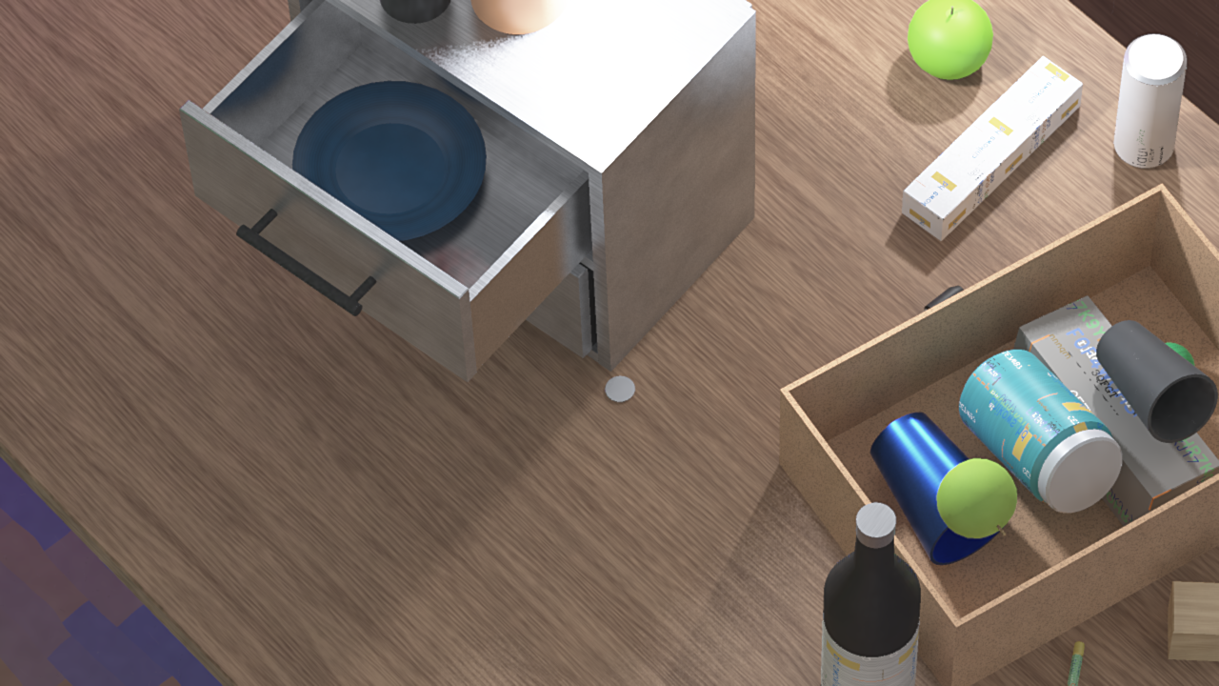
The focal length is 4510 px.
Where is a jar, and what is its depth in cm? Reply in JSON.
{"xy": [1040, 431], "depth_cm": 365.2}
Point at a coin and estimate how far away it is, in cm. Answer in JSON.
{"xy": [620, 389], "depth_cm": 383.1}
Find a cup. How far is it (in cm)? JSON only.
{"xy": [918, 479], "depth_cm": 369.5}
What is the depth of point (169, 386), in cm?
384.6
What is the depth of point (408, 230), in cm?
371.4
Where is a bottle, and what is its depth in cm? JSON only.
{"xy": [870, 610], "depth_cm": 347.9}
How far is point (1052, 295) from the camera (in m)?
3.823
